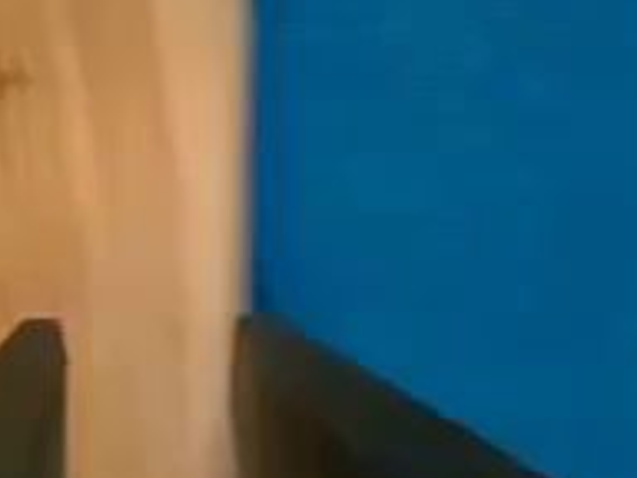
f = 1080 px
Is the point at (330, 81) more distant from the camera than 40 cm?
No
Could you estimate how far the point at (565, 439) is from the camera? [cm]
16.5 cm
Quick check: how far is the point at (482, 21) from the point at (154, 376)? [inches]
3.2 in
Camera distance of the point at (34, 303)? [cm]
15.1 cm
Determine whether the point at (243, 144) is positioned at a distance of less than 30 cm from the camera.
Yes
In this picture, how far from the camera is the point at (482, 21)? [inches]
7.3 in
